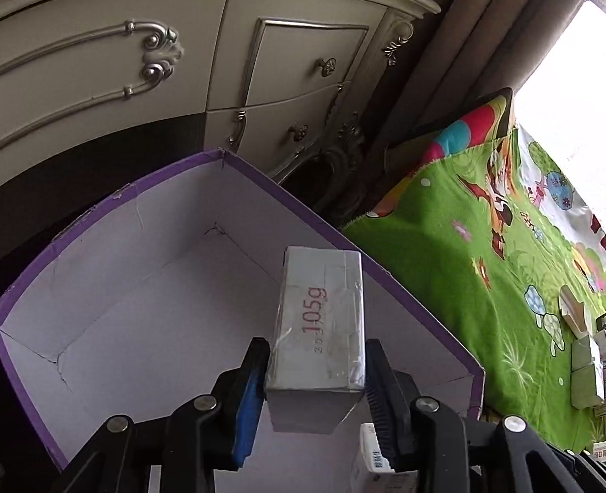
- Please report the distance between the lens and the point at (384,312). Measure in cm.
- 23.9 cm
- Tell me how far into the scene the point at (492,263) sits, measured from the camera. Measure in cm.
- 28.4 cm
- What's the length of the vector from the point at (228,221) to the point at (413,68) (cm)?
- 42.8 cm
